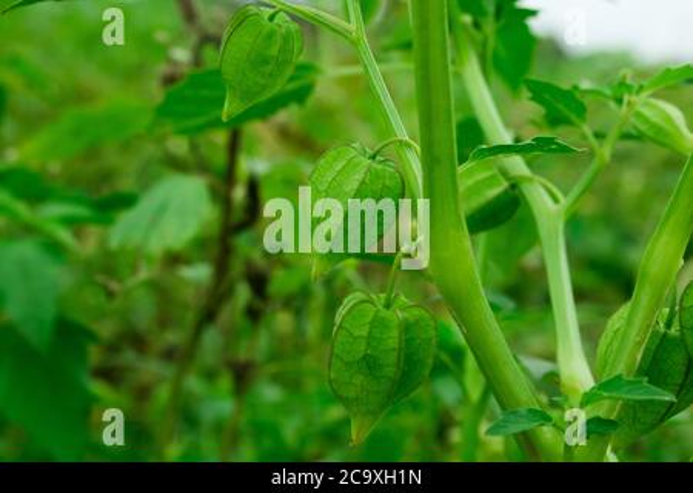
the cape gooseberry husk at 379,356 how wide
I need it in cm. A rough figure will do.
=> 2 cm
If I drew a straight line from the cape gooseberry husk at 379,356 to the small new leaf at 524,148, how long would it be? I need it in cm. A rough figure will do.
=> 5 cm
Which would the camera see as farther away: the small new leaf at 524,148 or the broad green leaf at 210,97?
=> the broad green leaf
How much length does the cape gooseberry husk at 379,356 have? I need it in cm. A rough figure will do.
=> 3 cm
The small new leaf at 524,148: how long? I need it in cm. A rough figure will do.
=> 2 cm
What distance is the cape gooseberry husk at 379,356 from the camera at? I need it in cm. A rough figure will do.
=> 36 cm
